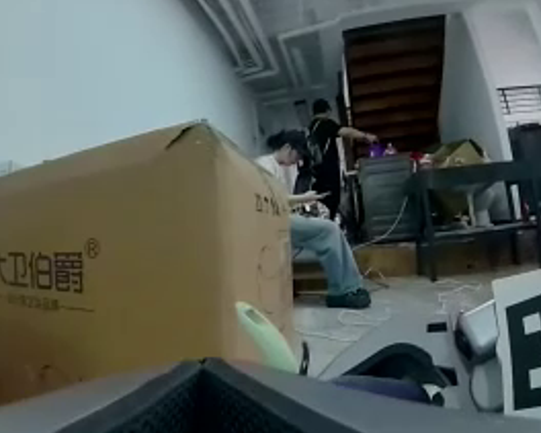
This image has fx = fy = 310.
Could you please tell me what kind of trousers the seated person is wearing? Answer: Light blue, wide-legged trousers
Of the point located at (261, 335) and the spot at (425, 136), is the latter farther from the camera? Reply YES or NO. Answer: YES
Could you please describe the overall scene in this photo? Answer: A large cardboard box with Chinese characters printed on it fills the left side of an indoor space. Behind it, one person sits looking down at something in their hands while another stands with an arm stretched out. Further back there are wooden stairs, dark furniture and cables on the floor.
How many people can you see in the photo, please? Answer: Two people
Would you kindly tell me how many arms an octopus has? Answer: Eight arms
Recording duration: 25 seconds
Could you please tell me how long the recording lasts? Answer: 25 seconds
